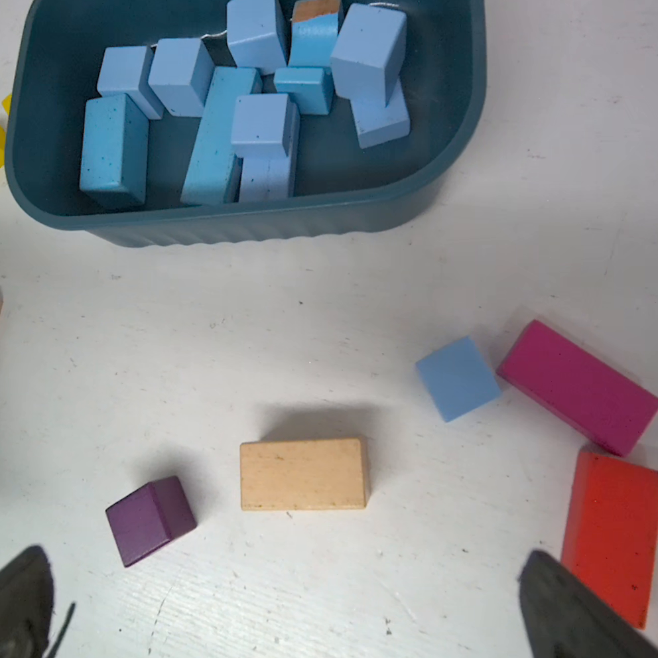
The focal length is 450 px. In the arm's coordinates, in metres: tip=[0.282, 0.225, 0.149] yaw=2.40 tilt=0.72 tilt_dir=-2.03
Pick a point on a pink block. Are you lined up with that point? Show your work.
Pink block: at (578, 385)
Going straight down, the gripper lands at: (347, 500)
Error right in the picture ≈ 0.103 m
Error up in the picture ≈ 0.049 m
Picture right, in the arm's axes = (cos(yaw), sin(yaw)) = (cos(2.40), sin(2.40)) = (-0.737, 0.675)
Picture up, in the arm's axes = (-sin(yaw), cos(yaw)) = (-0.675, -0.737)
Move = error right · picture right + error up · picture up = 0.103 · (-0.737, 0.675) + 0.049 · (-0.675, -0.737) = (-0.109, 0.033) m
New position = tip + move = (0.282, 0.225) + (-0.109, 0.033) = (0.173, 0.258) m
Length of the move = √((-0.109)² + 0.033²) = 0.114 m
Lined up (within 0.02 m)? 0.114 ≥ 0.02, so no
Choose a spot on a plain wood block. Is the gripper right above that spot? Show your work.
Plain wood block: at (302, 474)
Going straight down, the gripper lands at: (347, 500)
Error right in the picture ≈ -0.021 m
Error up in the picture ≈ 0.009 m
Picture right, in the arm's axes = (cos(yaw), sin(yaw)) = (cos(2.40), sin(2.40)) = (-0.737, 0.675)
Picture up, in the arm's axes = (-sin(yaw), cos(yaw)) = (-0.675, -0.737)
Move = error right · picture right + error up · picture up = -0.021 · (-0.737, 0.675) + 0.009 · (-0.675, -0.737) = (0.009, -0.021) m
New position = tip + move = (0.282, 0.225) + (0.009, -0.021) = (0.291, 0.204) m
Length of the move = √(0.009² + (-0.021)²) = 0.023 m
Lined up (within 0.02 m)? 0.023 ≥ 0.02, so no
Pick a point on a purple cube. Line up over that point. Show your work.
Purple cube: at (151, 519)
Going straight down, the gripper lands at: (347, 500)
Error right in the picture ≈ -0.098 m
Error up in the picture ≈ -0.013 m
Picture right, in the arm's axes = (cos(yaw), sin(yaw)) = (cos(2.40), sin(2.40)) = (-0.737, 0.675)
Picture up, in the arm's axes = (-sin(yaw), cos(yaw)) = (-0.675, -0.737)
Move = error right · picture right + error up · picture up = -0.098 · (-0.737, 0.675) + (-0.013) · (-0.675, -0.737) = (0.081, -0.057) m
New position = tip + move = (0.282, 0.225) + (0.081, -0.057) = (0.363, 0.168) m
Length of the move = √(0.081² + (-0.057)²) = 0.099 m
Lined up before the move (within 0.02 m)? 0.099 ≥ 0.02, so no
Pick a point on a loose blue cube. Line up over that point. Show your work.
Loose blue cube: at (456, 379)
Going straight down, the gripper lands at: (347, 500)
Error right in the picture ≈ 0.052 m
Error up in the picture ≈ 0.052 m
Picture right, in the arm's axes = (cos(yaw), sin(yaw)) = (cos(2.40), sin(2.40)) = (-0.737, 0.675)
Picture up, in the arm's axes = (-sin(yaw), cos(yaw)) = (-0.675, -0.737)
Move = error right · picture right + error up · picture up = 0.052 · (-0.737, 0.675) + 0.052 · (-0.675, -0.737) = (-0.073, -0.003) m
New position = tip + move = (0.282, 0.225) + (-0.073, -0.003) = (0.209, 0.222) m
Length of the move = √((-0.073)² + (-0.003)²) = 0.073 m
Lined up before the move (within 0.02 m)? 0.073 ≥ 0.02, so no
